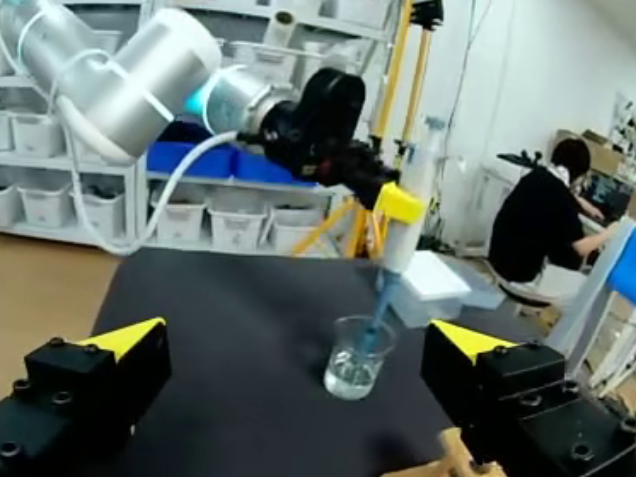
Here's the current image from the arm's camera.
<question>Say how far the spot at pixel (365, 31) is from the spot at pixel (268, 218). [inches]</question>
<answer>43.5 in.</answer>
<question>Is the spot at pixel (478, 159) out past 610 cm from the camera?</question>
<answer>No.</answer>
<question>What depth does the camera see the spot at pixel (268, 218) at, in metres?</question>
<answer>1.939 m.</answer>
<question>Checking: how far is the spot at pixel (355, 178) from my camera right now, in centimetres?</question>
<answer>30.9 cm.</answer>
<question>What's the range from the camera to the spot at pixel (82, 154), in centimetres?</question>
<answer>145.9 cm.</answer>
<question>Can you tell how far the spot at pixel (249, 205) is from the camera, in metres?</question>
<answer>2.021 m.</answer>
